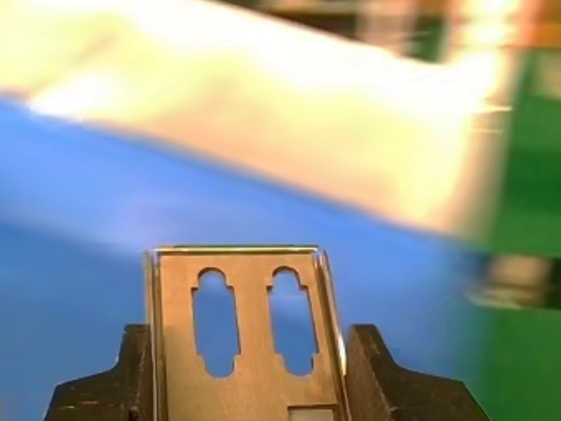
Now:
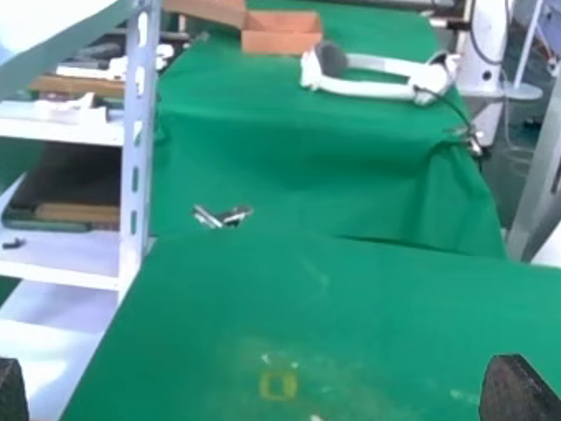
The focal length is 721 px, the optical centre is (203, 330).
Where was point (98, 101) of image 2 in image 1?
hidden
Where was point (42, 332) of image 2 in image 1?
hidden
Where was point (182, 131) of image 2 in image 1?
hidden
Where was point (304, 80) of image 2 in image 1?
[551, 89]
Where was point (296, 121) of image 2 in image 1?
[545, 144]
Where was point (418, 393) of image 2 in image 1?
out of view
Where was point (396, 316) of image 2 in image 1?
out of view
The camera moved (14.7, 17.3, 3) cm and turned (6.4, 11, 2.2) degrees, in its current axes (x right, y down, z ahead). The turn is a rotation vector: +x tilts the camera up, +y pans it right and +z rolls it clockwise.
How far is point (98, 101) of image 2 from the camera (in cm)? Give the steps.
Same point in image 1: hidden, so can't triangulate
Depth ≈ 147.5 cm
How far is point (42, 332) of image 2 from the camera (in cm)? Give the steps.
Same point in image 1: hidden, so can't triangulate
Depth ≈ 83.7 cm
